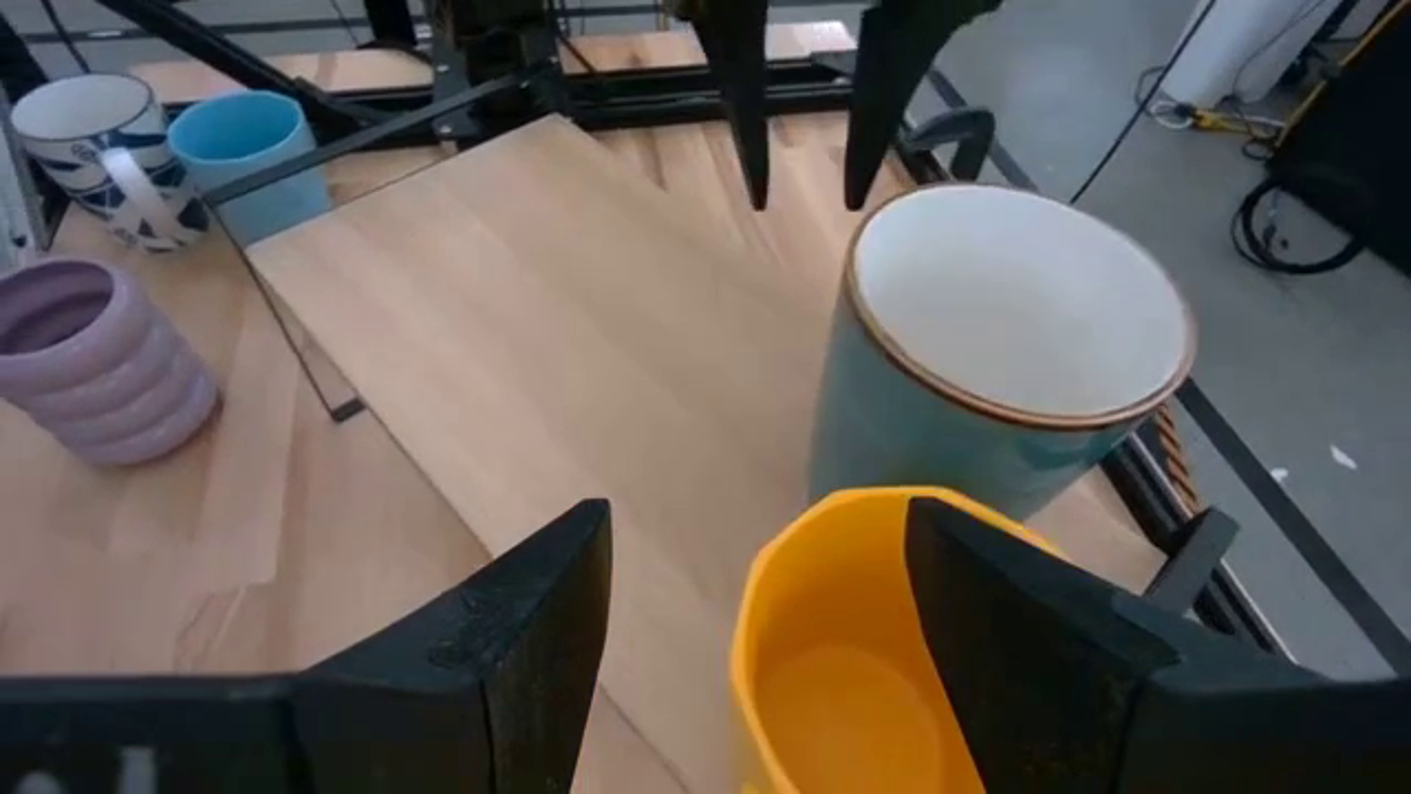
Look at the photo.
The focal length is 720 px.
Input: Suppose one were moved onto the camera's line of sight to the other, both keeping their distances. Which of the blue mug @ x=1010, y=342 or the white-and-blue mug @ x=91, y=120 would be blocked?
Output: the white-and-blue mug
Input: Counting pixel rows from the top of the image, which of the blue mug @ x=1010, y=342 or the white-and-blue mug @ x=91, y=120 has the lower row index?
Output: the white-and-blue mug
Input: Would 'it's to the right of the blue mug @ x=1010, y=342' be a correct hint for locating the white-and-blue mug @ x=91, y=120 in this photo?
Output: no
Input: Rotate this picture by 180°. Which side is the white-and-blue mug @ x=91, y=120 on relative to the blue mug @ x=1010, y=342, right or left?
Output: right
